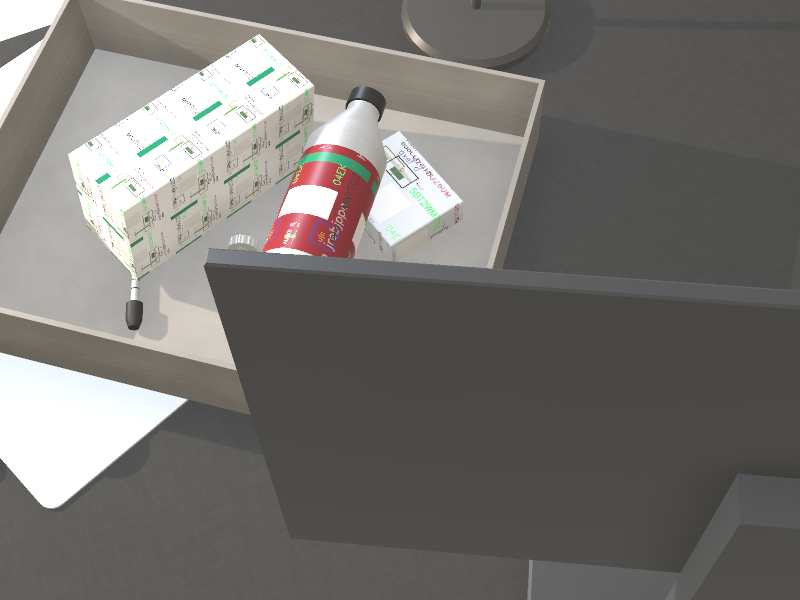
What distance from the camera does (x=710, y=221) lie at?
988mm

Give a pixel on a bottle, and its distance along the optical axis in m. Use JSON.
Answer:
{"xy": [334, 183], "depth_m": 0.896}

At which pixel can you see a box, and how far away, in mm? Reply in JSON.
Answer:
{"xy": [410, 202], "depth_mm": 965}

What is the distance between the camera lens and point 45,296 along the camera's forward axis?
37.91 inches

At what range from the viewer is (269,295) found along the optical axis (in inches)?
19.00

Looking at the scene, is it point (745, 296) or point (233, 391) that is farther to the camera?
point (233, 391)

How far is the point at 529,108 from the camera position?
0.992m

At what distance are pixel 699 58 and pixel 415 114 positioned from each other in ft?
0.831

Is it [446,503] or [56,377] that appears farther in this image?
[56,377]

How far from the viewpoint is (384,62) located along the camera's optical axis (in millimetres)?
992

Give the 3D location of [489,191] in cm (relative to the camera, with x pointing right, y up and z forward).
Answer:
(7.2, 8.8, 100.1)

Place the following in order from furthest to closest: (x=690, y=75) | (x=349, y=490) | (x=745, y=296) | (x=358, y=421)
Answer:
(x=690, y=75), (x=349, y=490), (x=358, y=421), (x=745, y=296)

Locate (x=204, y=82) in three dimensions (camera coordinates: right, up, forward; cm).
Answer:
(-14.7, 16.3, 92.7)

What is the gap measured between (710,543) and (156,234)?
0.477 m

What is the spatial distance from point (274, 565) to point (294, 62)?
41.6 centimetres

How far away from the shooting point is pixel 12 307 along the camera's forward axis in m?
0.959

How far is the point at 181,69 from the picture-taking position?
3.514ft

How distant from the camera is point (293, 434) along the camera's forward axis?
60.3 centimetres

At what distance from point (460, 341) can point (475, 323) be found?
0.056ft
